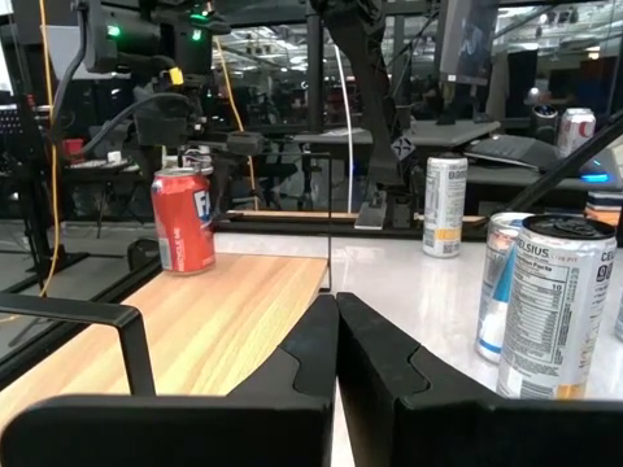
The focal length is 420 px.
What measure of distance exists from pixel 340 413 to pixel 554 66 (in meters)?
3.864

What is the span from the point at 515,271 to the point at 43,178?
2486 mm

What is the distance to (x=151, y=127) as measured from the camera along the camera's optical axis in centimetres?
42.2

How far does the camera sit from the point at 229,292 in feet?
1.477

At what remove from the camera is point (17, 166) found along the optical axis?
2075 millimetres

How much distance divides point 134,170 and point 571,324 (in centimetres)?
209.4

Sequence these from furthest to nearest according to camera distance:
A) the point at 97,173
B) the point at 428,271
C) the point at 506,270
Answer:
the point at 97,173, the point at 428,271, the point at 506,270

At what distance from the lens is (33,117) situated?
2.023 meters

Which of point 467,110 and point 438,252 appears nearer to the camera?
point 438,252

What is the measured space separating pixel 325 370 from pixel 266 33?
11.809 ft

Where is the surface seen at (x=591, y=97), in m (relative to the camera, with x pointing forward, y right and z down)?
(3.395, 2.197, -1.068)

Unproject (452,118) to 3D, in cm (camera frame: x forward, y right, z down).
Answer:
(136.3, 44.7, -36.7)

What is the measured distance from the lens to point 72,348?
34.6 centimetres

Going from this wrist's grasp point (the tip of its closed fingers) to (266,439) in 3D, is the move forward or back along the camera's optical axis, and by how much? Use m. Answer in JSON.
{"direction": "back", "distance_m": 0.074}

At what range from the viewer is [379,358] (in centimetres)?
7.0

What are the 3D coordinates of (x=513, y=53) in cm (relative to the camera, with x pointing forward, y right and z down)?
(340.9, 160.0, -143.0)

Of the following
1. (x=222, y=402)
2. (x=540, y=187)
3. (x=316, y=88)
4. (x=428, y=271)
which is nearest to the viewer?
(x=222, y=402)

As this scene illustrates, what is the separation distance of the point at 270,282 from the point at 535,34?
3.731 metres

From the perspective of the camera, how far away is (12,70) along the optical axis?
10.490 ft

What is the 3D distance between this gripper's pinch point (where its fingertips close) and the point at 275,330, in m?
0.277

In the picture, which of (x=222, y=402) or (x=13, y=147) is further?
(x=13, y=147)

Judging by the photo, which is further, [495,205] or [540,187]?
[495,205]

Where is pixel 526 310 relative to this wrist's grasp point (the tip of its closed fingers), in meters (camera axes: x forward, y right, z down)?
(0.177, 0.139, 0.032)

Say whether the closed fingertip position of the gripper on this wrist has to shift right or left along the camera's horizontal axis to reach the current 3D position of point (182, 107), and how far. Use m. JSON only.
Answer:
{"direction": "left", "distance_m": 0.133}

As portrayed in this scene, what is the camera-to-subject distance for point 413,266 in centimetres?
62.8

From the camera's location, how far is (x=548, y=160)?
1.099 m

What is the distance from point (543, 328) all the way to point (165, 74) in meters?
0.406
